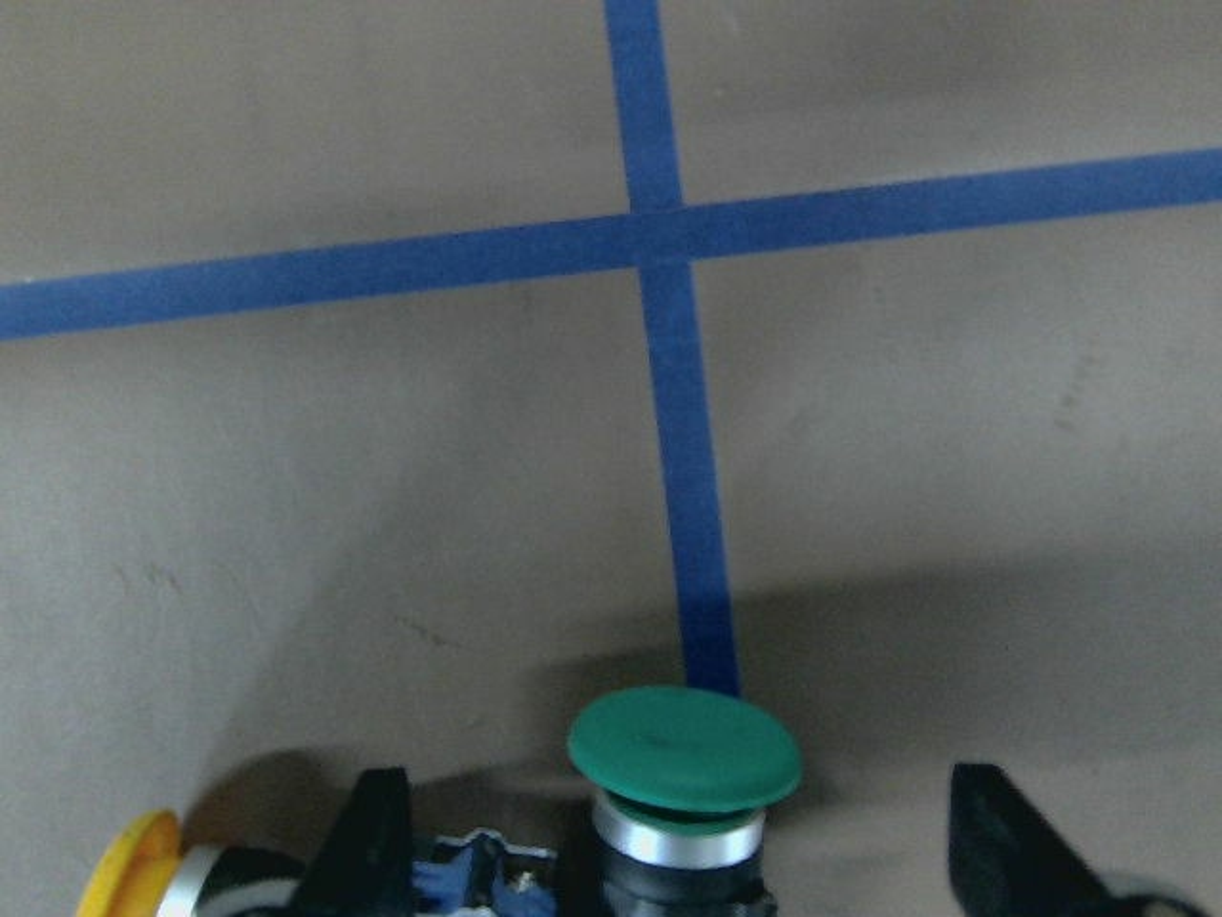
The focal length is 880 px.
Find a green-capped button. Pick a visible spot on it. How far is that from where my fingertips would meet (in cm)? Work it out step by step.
Where the fingertips would meet: at (684, 779), depth ≈ 16.0 cm
Green-capped button: at (684, 749), depth ≈ 14.1 cm
Ahead = object depth − fingertip depth = 14.1 − 16.0 = -1.9 cm
Right of the fingertips ≈ -0.1 cm
Down from the fingertips ≈ -1.2 cm
Total distance = √(ahead² + right² + down²) = √((-1.9)² + (-0.1)² + (-1.2)²) = 2.2 cm
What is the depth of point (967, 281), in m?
0.167
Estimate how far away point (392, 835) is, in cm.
13.3
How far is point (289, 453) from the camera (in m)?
0.166
